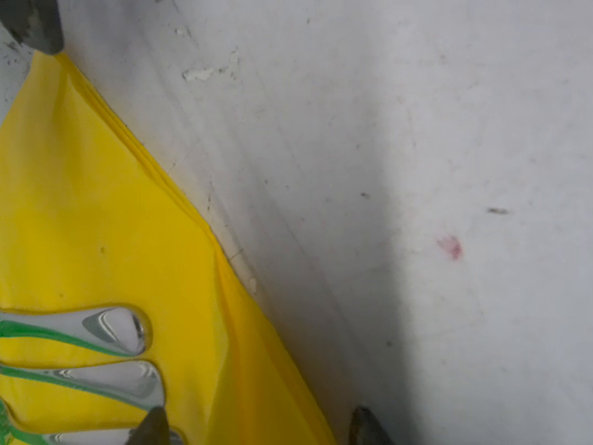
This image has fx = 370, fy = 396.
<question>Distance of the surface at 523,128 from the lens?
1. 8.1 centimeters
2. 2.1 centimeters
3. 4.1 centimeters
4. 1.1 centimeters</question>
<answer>1</answer>
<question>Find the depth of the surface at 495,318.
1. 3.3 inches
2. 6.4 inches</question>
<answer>1</answer>
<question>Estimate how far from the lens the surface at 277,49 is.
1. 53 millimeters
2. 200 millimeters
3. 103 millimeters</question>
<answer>3</answer>
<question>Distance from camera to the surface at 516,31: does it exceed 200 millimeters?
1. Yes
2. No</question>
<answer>2</answer>
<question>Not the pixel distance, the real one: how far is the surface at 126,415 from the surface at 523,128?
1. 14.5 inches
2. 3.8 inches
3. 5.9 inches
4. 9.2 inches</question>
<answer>3</answer>
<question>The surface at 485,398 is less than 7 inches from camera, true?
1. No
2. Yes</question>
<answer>2</answer>
